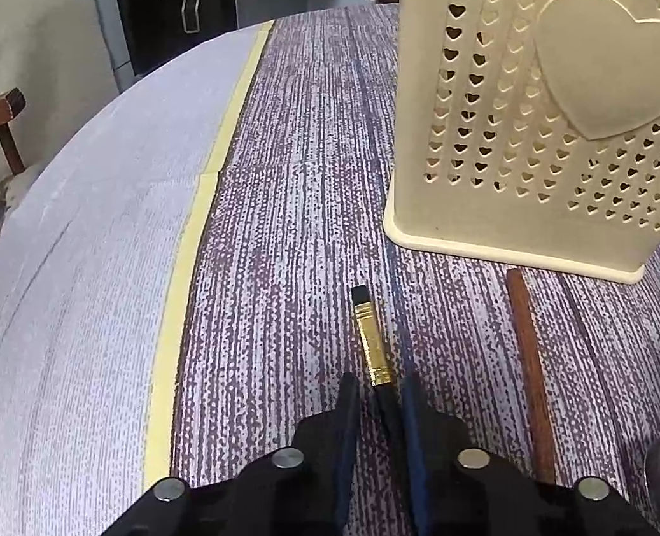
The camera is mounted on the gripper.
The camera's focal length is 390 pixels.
Q: Estimate the true distance between the spot at <606, 417> and the spot at <370, 214>.
A) 0.216 m
B) 0.347 m
C) 0.134 m
D) 0.559 m
A: C
Q: how far the spot at <276, 224> from the spot at <413, 152>
A) 0.074 m
B) 0.035 m
A: A
Q: How far are the spot at <94, 260> and the spot at <105, 361> from each other?
A) 0.123 m
B) 0.504 m
C) 0.249 m
D) 0.061 m
A: D
Q: The spot at <105, 361> and the spot at <115, 257>: which one is nearer to the camera?
A) the spot at <115, 257>
B) the spot at <105, 361>
A: B
Q: Determine whether the spot at <94, 260> is positioned at a distance of less than 0.08 m from the camera.
A) Yes
B) No
A: B
Q: depth from camera for the spot at <606, 417>
A) 0.052 m
B) 0.075 m
C) 0.158 m
D) 0.109 m
A: D
Q: Who's farther from the camera here, the spot at <276, 224> or the spot at <413, 152>?
A) the spot at <276, 224>
B) the spot at <413, 152>
A: A
Q: Checking: how far is the spot at <370, 214> from my camera right now?
A) 0.287 m
B) 0.179 m
A: B
